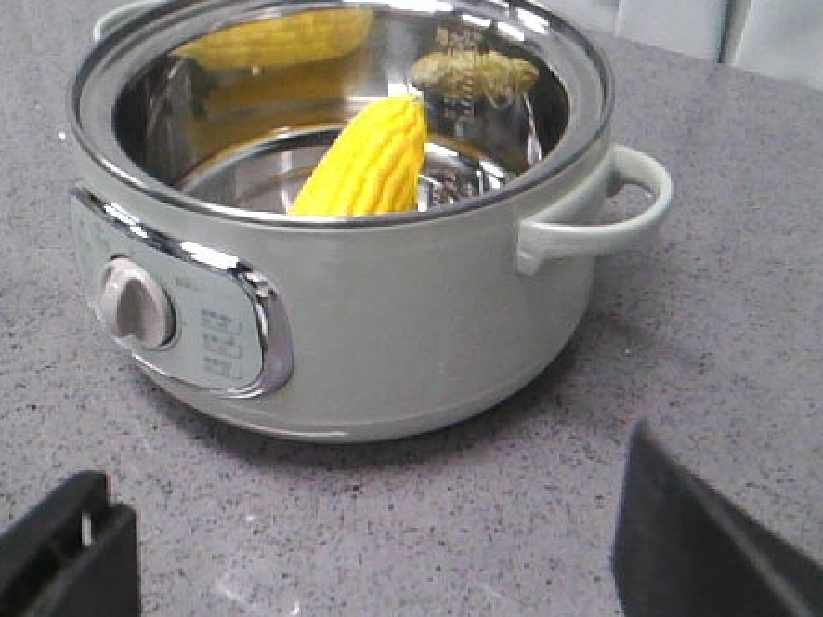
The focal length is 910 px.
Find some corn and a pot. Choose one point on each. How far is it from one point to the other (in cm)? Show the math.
Corn: at (314, 36), depth ~ 49.6 cm
Pot: at (372, 328), depth ~ 34.6 cm
Difference across the image ~ 15.3 cm
Depth difference = 49.6 - 34.6 = 15.0 cm
Distance = sqrt(difference across the image**2 + depth difference**2) = sqrt(15.3**2 + 15.0**2) = 21.4 cm
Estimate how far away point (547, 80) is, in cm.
42.7
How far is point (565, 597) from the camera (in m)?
0.356
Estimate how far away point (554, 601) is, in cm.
35.5
